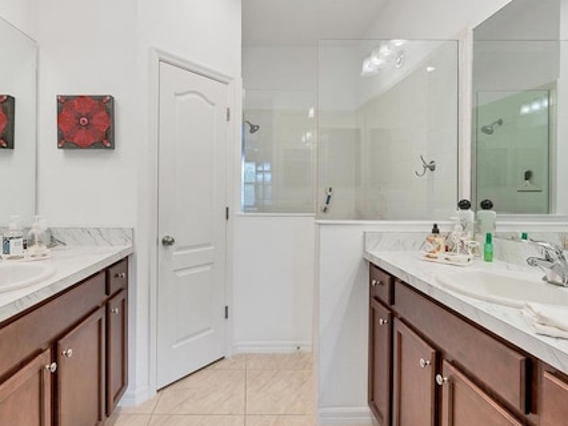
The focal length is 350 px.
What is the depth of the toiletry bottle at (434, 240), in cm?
170.3
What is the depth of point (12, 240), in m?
1.635
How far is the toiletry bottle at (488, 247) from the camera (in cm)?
160.1
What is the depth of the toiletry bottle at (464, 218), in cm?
172.3
